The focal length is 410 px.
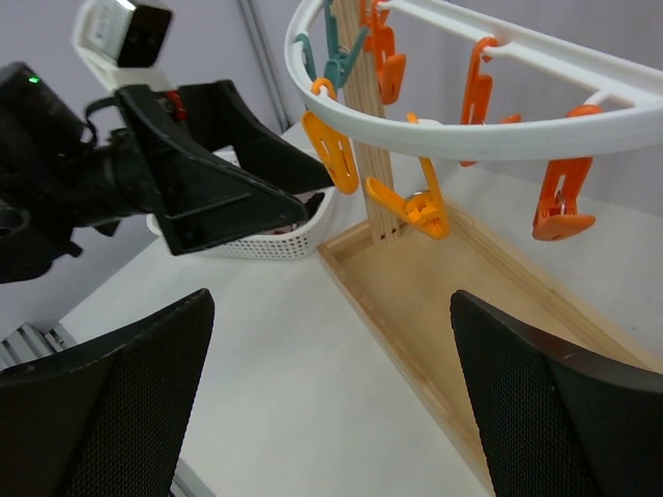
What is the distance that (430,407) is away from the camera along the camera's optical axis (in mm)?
496

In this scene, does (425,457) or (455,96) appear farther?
(455,96)

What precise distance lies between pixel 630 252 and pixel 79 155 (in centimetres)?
70.8

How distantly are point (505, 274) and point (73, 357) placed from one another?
616 mm

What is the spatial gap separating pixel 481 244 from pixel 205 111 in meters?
0.476

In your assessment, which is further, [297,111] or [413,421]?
[297,111]

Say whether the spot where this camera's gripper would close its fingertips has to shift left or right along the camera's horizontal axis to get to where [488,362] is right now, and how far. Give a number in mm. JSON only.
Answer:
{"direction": "right", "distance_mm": 45}

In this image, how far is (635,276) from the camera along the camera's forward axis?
57.9 cm

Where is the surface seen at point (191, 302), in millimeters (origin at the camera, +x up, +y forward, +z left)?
(-16, 128, 46)

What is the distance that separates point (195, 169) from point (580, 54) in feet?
0.637

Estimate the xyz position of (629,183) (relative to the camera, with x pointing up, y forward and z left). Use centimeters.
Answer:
(10.6, 62.9, -46.1)

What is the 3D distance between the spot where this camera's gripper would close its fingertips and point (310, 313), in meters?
0.510

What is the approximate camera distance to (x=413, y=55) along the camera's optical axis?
71.2 cm

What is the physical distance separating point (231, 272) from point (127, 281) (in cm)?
22.0

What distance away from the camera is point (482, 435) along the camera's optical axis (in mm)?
120

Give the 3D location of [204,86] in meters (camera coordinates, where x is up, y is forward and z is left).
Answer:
(0.124, 0.304, 0.099)

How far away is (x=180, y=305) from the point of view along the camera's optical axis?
0.123 meters

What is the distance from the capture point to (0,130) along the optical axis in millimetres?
246

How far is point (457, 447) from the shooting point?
475 mm

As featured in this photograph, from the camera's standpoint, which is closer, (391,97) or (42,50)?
(391,97)

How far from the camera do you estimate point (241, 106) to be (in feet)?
1.030

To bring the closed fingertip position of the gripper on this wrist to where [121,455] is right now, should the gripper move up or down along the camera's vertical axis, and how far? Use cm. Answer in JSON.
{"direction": "down", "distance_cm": 2.7}

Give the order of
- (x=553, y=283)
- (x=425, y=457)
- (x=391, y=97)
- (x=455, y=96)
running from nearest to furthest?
(x=391, y=97)
(x=425, y=457)
(x=553, y=283)
(x=455, y=96)

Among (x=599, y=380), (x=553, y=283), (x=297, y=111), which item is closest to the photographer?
(x=599, y=380)

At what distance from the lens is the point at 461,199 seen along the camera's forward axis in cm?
74.6

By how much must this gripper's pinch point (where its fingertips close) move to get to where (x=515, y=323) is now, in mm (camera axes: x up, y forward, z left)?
(-3, -38, -51)

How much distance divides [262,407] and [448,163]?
1.881 ft
